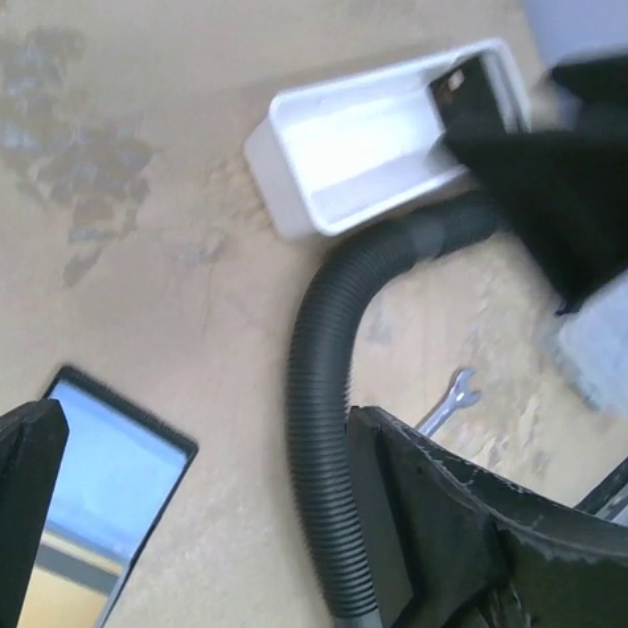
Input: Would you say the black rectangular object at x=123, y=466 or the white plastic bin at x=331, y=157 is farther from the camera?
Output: white plastic bin
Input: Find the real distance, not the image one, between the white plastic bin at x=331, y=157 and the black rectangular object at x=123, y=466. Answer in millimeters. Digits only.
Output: 288
